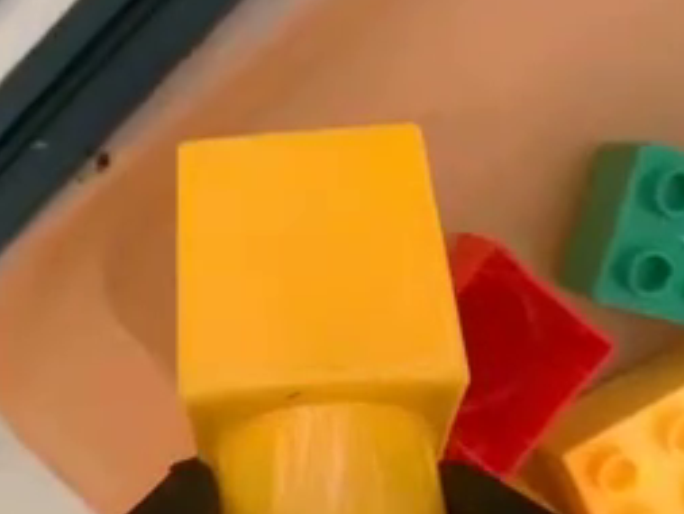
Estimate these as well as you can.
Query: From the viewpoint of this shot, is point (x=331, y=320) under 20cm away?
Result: Yes
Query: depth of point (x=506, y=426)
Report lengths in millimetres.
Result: Approximately 160mm
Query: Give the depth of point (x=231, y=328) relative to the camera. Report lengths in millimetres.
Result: Approximately 93mm
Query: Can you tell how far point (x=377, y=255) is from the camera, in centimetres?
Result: Approximately 9.8cm
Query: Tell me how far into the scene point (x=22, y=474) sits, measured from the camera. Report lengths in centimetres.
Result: Approximately 18.1cm
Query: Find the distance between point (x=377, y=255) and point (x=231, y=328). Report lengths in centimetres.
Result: Approximately 1.8cm
